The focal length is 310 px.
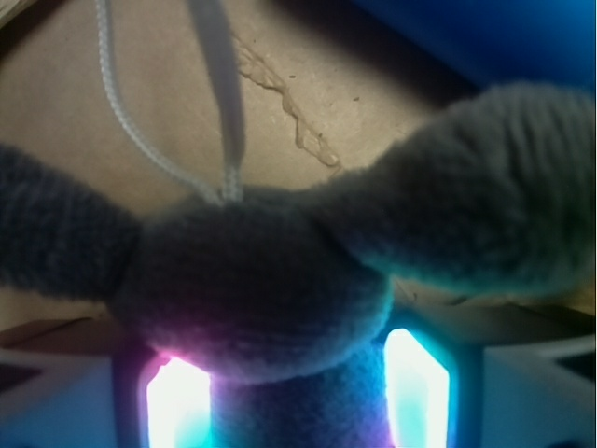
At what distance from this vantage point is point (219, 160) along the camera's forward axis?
0.064 metres

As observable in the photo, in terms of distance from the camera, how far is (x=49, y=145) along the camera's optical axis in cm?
6.0

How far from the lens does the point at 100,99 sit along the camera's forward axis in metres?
0.061

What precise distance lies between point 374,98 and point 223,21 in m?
0.035

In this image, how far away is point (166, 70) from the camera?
6.1 centimetres

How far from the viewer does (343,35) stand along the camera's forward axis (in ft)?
0.203

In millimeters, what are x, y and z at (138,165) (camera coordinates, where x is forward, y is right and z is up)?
(63, -30, 13)

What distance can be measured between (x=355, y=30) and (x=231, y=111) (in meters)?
0.031

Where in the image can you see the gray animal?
(256, 299)

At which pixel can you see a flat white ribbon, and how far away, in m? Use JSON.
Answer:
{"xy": [223, 83], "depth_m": 0.062}

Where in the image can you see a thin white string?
(116, 105)

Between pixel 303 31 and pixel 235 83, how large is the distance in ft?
0.058

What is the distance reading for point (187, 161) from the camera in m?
0.064

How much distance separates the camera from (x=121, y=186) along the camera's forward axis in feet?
0.204

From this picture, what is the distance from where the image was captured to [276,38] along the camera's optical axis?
0.201ft

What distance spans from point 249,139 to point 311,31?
0.026m

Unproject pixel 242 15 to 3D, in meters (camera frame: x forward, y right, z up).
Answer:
(0.060, -0.008, 0.043)
